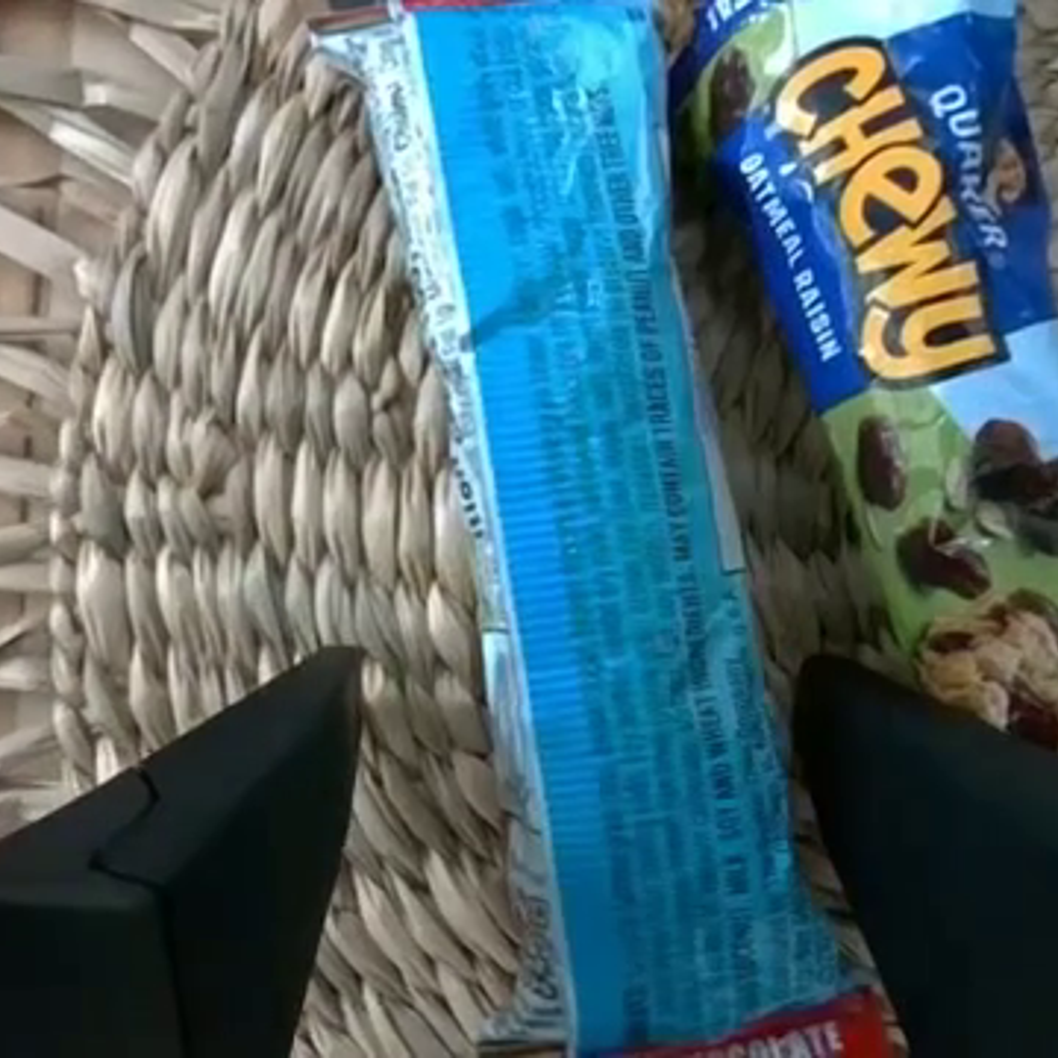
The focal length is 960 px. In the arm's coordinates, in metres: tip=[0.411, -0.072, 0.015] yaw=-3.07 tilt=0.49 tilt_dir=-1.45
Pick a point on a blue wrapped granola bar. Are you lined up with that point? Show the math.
Blue wrapped granola bar: pixel (580, 559)
Going straight down, the gripper lands at: (601, 703)
Gap right in the image ≈ -0.003 m
Gap up in the image ≈ 0.015 m
Image right, in the arm's axes = (cos(yaw), sin(yaw)) = (cos(-3.07), sin(-3.07)) = (-0.997, -0.072)
Image up, in the arm's axes = (-sin(yaw), cos(yaw)) = (0.072, -0.997)
Move = gap right × image right + gap up × image up = -0.003 × (-0.997, -0.072) + 0.015 × (0.072, -0.997) = (0.004, -0.015) m
Target = tip + move = (0.411, -0.072) + (0.004, -0.015) = (0.415, -0.087) m
Distance to move = √(0.004² + (-0.015)²) = 0.016 m
Lined up (within 0.02 m)? 0.016 < 0.02, so yes
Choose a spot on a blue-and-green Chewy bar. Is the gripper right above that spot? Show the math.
Blue-and-green Chewy bar: pixel (933, 386)
Going straight down, the gripper lands at: (601, 703)
Gap right in the image ≈ 0.031 m
Gap up in the image ≈ 0.031 m
Image right, in the arm's axes = (cos(yaw), sin(yaw)) = (cos(-3.07), sin(-3.07)) = (-0.997, -0.072)
Image up, in the arm's axes = (-sin(yaw), cos(yaw)) = (0.072, -0.997)
Move = gap right × image right + gap up × image up = 0.031 × (-0.997, -0.072) + 0.031 × (0.072, -0.997) = (-0.029, -0.033) m
Target = tip + move = (0.411, -0.072) + (-0.029, -0.033) = (0.382, -0.105) m
Distance to move = √((-0.029)² + (-0.033)²) = 0.044 m
Lined up (within 0.02 m)? 0.044 ≥ 0.02, so no
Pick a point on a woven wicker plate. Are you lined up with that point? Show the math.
Woven wicker plate: pixel (198, 386)
Going straight down, the gripper lands at: (601, 703)
Gap right in the image ≈ -0.051 m
Gap up in the image ≈ 0.041 m
Image right, in the arm's axes = (cos(yaw), sin(yaw)) = (cos(-3.07), sin(-3.07)) = (-0.997, -0.072)
Image up, in the arm's axes = (-sin(yaw), cos(yaw)) = (0.072, -0.997)
Move = gap right × image right + gap up × image up = -0.051 × (-0.997, -0.072) + 0.041 × (0.072, -0.997) = (0.054, -0.037) m
Target = tip + move = (0.411, -0.072) + (0.054, -0.037) = (0.465, -0.109) m
Distance to move = √(0.054² + (-0.037)²) = 0.065 m
Lined up (within 0.02 m)? 0.065 ≥ 0.02, so no
